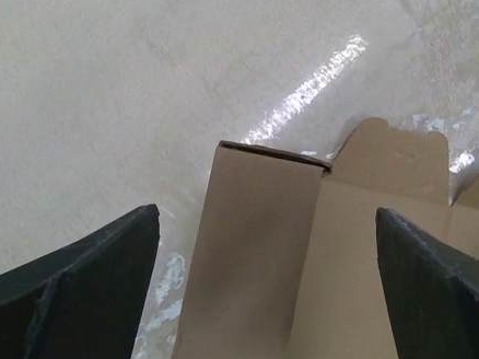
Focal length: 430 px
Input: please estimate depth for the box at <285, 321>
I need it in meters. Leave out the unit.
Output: 0.173
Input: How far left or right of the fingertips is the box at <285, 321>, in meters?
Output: 0.007 right
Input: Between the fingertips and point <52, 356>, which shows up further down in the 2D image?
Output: point <52, 356>
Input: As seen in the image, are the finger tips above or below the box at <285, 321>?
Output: above
